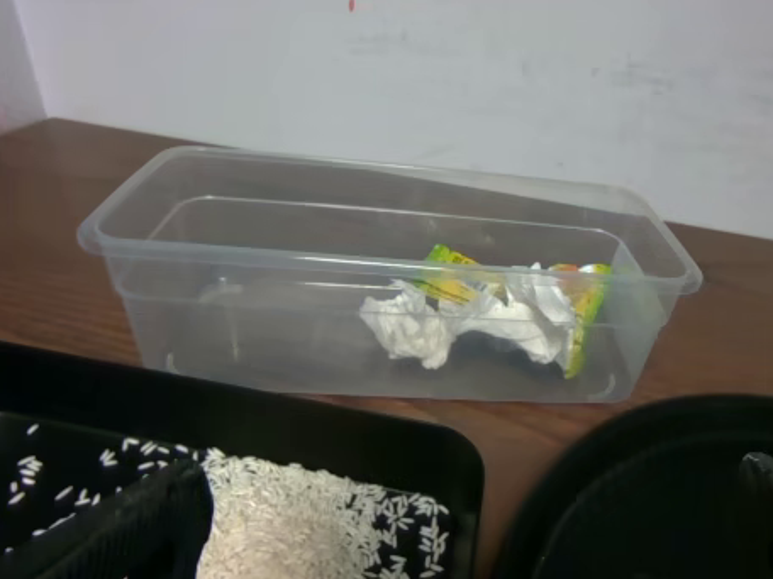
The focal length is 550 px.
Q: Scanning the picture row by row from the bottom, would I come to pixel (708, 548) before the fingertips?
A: Yes.
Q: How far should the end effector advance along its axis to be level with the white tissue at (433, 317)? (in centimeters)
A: The white tissue at (433, 317): 19.0 centimeters.
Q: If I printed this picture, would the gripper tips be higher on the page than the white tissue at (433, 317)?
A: No.
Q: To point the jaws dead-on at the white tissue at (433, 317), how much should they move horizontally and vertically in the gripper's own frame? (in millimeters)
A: It's 20 millimeters to the left and 71 millimeters down.
